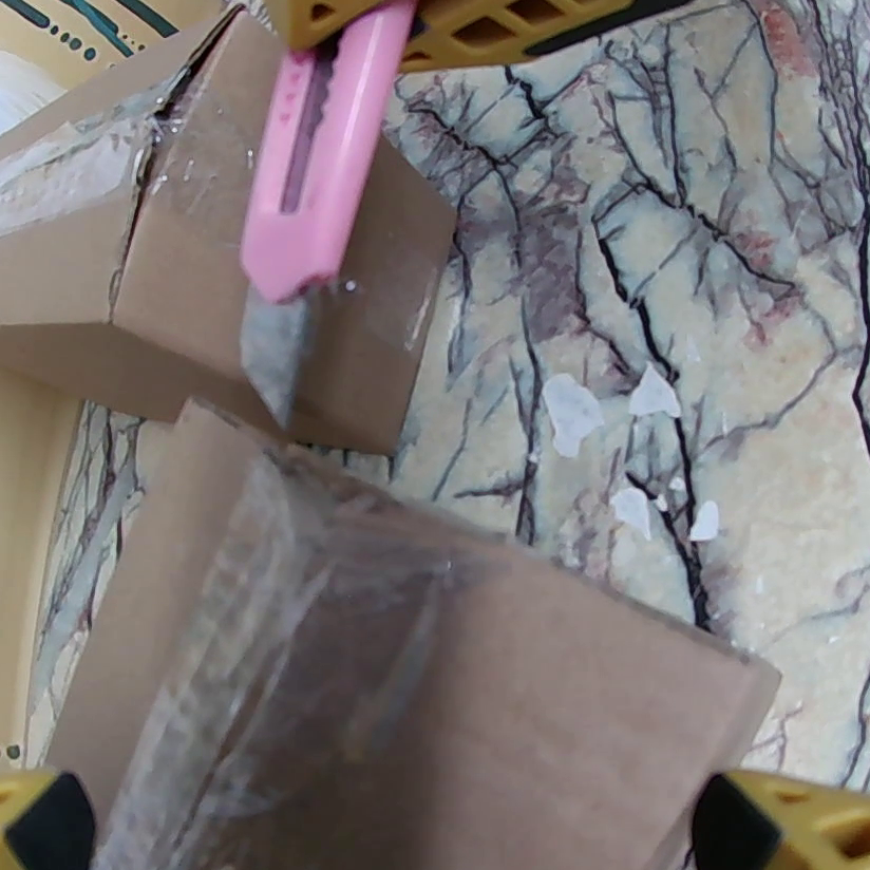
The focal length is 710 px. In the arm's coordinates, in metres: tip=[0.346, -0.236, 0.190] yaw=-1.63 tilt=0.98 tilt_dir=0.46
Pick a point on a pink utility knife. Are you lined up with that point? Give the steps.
Pink utility knife: at (332, 94)
Where the gripper would land if it went straight down: (653, 729)
Error right in the picture ≈ 0.006 m (measured parallel to the ground, though from here the point appears left of the landing spot)
Error up in the picture ≈ 0.113 m
Picture right, in the arm's axes = (cos(yaw), sin(yaw)) = (cos(-1.63), sin(-1.63)) = (-0.059, -0.998)
Picture up, in the arm's axes = (-sin(yaw), cos(yaw)) = (0.998, -0.059)
Move = error right × picture right + error up × picture up = 0.006 × (-0.059, -0.998) + 0.113 × (0.998, -0.059) = (0.112, -0.013) m
Goal = tip + move = (0.346, -0.236) + (0.112, -0.013) = (0.458, -0.249) m
Distance to move = √(0.112² + (-0.013)²) = 0.113 m
Lined up (within 0.02 m)? 0.113 ≥ 0.02, so no
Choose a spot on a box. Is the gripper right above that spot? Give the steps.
Box: at (88, 251)
Where the gripper would land if it went straight down: (653, 729)
Error right in the picture ≈ -0.116 m
Error up in the picture ≈ 0.149 m
Picture right, in the arm's axes = (cos(yaw), sin(yaw)) = (cos(-1.63), sin(-1.63)) = (-0.059, -0.998)
Picture up, in the arm's axes = (-sin(yaw), cos(yaw)) = (0.998, -0.059)
Move = error right × picture right + error up × picture up = -0.116 × (-0.059, -0.998) + 0.149 × (0.998, -0.059) = (0.156, 0.107) m
Goal = tip + move = (0.346, -0.236) + (0.156, 0.107) = (0.502, -0.129) m
Distance to move = √(0.156² + 0.107²) = 0.189 m
Lined up (within 0.02 m)? 0.189 ≥ 0.02, so no
